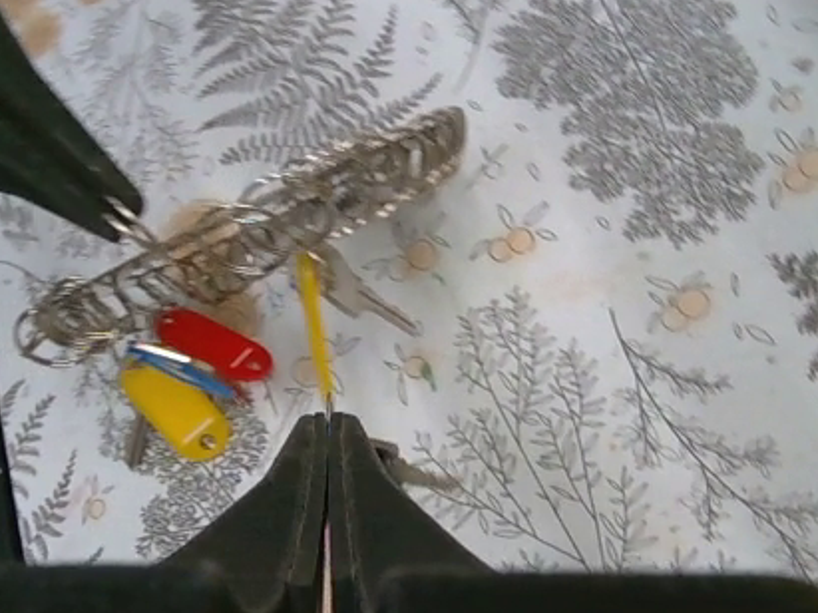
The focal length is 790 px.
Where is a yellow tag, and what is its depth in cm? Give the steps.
Pixel: (174, 407)
Edge pixels: (134, 367), (220, 452)
Span in pixels = sqrt((220 - 134)^2 + (452 - 367)^2) = 121 px
Physical span: about 4.5 cm
Depth = focal length * physical span / span in pixels = 790 * 4.5 / 121 = 29.4 cm
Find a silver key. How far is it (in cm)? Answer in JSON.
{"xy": [347, 291], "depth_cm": 29.8}
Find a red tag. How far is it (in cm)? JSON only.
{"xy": [241, 361], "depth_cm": 28.8}
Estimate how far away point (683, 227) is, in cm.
25.9
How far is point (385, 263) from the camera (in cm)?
29.6
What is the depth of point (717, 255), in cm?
25.2
